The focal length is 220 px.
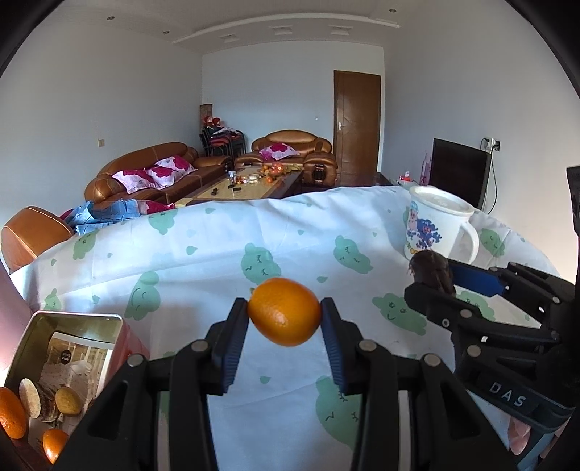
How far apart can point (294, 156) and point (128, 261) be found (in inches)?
130.13

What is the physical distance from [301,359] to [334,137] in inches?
166.76

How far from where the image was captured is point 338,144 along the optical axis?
3742 millimetres

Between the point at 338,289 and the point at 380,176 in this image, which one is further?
the point at 380,176

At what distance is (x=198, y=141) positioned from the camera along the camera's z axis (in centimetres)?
369.5

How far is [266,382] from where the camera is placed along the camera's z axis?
0.481 feet

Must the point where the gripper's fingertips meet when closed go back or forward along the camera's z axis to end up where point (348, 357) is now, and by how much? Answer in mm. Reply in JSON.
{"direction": "back", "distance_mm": 58}

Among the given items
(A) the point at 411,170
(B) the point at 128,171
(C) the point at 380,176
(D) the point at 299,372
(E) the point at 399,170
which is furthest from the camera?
(C) the point at 380,176

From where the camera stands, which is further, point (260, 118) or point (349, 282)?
point (260, 118)

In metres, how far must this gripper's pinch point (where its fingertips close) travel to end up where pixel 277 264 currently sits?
0.142

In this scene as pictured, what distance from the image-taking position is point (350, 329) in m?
0.089

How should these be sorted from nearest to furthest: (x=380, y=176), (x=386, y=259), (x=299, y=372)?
(x=299, y=372) < (x=386, y=259) < (x=380, y=176)

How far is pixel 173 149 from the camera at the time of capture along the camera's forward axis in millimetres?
2800

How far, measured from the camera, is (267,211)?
29.5cm

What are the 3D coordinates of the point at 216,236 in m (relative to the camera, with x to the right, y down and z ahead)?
(-0.085, -0.015, 0.270)

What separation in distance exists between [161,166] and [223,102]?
2.196m

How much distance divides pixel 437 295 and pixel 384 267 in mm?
169

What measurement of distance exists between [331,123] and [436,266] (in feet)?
13.775

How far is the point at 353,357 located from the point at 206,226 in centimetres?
24.3

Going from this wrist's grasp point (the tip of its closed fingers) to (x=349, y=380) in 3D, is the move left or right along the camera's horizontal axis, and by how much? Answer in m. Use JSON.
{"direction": "right", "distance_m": 0.023}

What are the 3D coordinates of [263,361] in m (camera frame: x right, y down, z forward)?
(-0.016, 0.092, 0.163)

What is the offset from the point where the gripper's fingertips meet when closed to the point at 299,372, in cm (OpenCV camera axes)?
(1.2, 6.3, 2.4)

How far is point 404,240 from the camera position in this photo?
314mm

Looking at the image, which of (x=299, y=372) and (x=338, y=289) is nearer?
(x=299, y=372)

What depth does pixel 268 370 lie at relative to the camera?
0.156 m

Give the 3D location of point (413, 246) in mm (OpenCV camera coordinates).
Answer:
(176, -1, 265)

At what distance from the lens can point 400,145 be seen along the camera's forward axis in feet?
9.301
